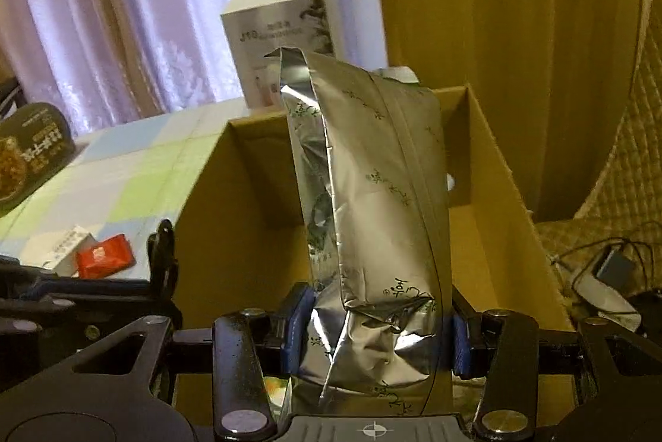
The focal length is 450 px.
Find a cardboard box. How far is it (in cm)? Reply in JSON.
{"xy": [297, 14], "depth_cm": 49.2}
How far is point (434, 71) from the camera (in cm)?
71.1
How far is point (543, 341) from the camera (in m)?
0.084
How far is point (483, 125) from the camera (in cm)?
31.8
